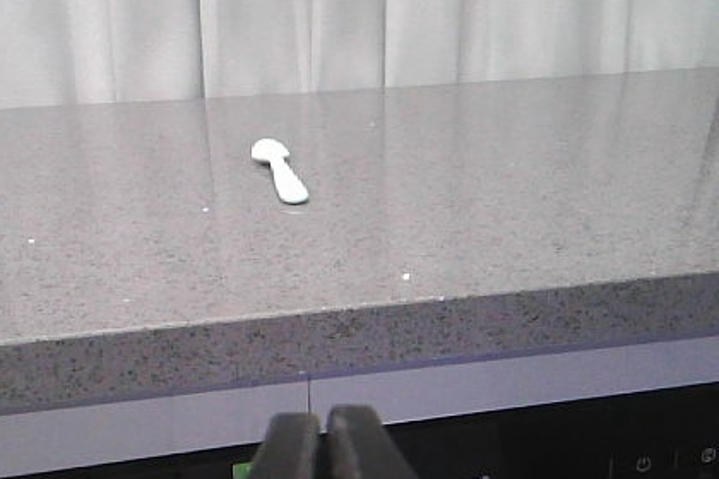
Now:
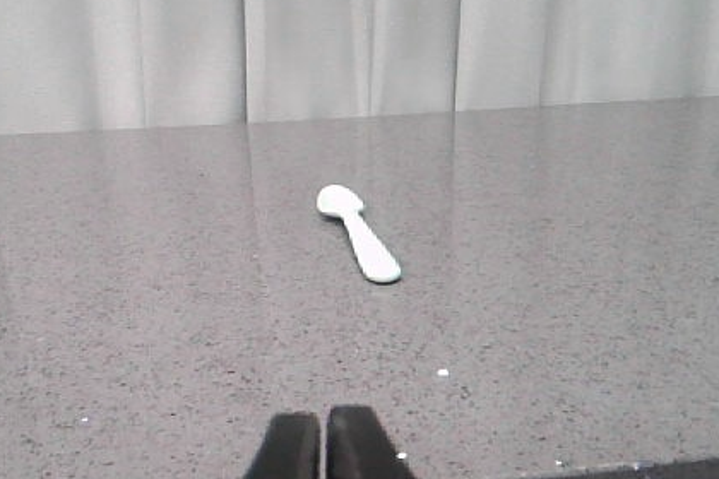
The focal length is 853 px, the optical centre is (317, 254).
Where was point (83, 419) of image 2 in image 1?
[63, 283]
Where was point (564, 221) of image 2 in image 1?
[446, 163]
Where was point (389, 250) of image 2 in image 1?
[303, 183]
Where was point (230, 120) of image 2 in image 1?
[189, 96]
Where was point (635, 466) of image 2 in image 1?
[441, 298]
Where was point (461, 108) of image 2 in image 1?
[389, 85]
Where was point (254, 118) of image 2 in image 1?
[210, 94]
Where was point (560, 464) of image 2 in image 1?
[390, 298]
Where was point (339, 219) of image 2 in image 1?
[268, 163]
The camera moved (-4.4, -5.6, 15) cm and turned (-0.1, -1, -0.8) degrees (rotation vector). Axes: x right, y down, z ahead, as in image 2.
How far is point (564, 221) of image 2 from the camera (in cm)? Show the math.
In image 1: (446, 163)
Lens distortion: small
With the camera's turn undone = (446, 163) rotated by (0.1, 1, 0.8) degrees = (463, 163)
Disparity in x = 463 - 564 = -101 px
Pixels from centre = 463 - 317 = 146 px
Depth = (focal length * move right - pixels from centre * move ahead) / disparity = (853 * (-4.4) - 146 * 15) / (-101) = (-3753.2 - 2190) / (-101) = -5943.2 / (-101) = 58.8 cm
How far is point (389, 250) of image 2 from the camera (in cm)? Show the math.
In image 1: (303, 183)
Lens distortion: small
With the camera's turn undone = (303, 183) rotated by (0.1, 1, 0.8) degrees = (319, 181)
Disparity in x = 319 - 389 = -70 px
Pixels from centre = 319 - 317 = 2 px
Depth = (focal length * move right - pixels from centre * move ahead) / disparity = (853 * (-4.4) - 2 * 15) / (-70) = (-3753.2 - 30) / (-70) = -3783.2 / (-70) = 54.0 cm
